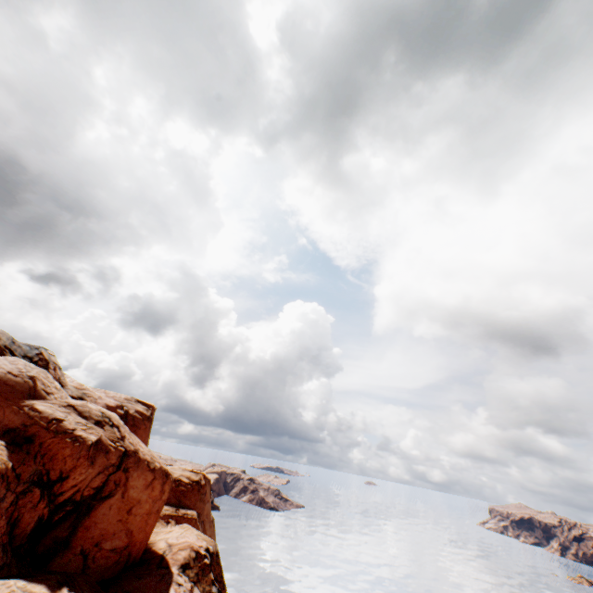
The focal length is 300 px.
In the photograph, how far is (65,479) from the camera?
71.7ft

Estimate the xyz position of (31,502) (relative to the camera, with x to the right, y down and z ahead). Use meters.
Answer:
(-17.93, 13.93, 20.03)

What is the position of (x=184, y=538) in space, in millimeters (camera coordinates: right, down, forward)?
(-11579, 25129, 30750)

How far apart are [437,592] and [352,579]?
21.4 m

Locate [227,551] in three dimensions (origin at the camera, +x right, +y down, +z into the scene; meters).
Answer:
(-17.32, 64.03, 74.38)

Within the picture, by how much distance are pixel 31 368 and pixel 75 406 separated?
5005 mm

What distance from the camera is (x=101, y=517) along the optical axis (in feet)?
82.0

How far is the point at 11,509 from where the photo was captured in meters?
18.5

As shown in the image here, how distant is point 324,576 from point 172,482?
62342 millimetres

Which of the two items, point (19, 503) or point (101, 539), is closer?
point (19, 503)

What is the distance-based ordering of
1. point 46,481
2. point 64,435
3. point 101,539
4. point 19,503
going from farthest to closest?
point 101,539 > point 64,435 > point 46,481 > point 19,503

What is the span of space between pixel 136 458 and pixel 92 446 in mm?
5796

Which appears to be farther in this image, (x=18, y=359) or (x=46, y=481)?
(x=18, y=359)

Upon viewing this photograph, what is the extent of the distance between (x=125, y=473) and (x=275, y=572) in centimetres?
6264

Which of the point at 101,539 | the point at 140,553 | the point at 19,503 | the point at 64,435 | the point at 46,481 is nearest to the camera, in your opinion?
the point at 19,503

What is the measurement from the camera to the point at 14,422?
21516mm

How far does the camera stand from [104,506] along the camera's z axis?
2530cm

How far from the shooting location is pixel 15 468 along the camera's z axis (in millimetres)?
19594

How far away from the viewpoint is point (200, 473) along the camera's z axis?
171 feet

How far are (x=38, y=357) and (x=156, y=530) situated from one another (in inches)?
912

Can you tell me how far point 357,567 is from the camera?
79125mm

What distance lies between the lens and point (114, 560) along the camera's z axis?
2538 centimetres

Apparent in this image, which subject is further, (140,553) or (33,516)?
(140,553)
